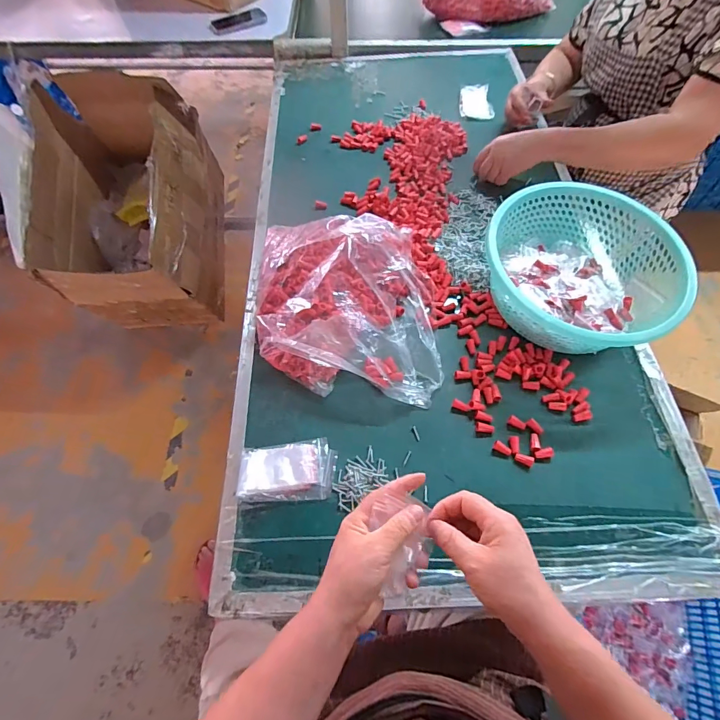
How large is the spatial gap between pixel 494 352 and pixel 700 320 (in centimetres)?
137.9

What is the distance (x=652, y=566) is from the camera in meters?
0.466

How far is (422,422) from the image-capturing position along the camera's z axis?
555 millimetres

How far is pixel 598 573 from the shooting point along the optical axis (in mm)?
463

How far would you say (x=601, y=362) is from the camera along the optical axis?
0.599 metres

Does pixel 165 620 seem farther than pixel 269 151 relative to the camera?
Yes

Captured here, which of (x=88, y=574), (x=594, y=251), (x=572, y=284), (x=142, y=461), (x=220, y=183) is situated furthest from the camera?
(x=220, y=183)

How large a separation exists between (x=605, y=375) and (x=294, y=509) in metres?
0.465

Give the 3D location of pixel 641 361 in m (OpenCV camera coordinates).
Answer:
(0.413, 0.002, 0.601)

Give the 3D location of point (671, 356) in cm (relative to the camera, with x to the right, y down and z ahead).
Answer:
(113.9, -1.4, 149.8)

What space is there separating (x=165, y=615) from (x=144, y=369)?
77.4 cm

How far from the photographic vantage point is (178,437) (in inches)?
53.09

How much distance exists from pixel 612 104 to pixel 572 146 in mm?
206

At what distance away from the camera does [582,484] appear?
514mm

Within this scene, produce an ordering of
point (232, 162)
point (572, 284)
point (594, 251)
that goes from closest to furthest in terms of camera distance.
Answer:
point (572, 284), point (594, 251), point (232, 162)

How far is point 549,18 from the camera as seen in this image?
46.20 inches

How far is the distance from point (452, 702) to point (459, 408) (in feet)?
1.036

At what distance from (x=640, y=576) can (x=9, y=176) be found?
157.3cm

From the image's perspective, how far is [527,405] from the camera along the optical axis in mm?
567

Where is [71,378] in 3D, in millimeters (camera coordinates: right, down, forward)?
(-1000, 65, 1419)

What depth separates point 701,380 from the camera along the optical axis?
1.450 meters

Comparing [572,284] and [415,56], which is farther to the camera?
[415,56]
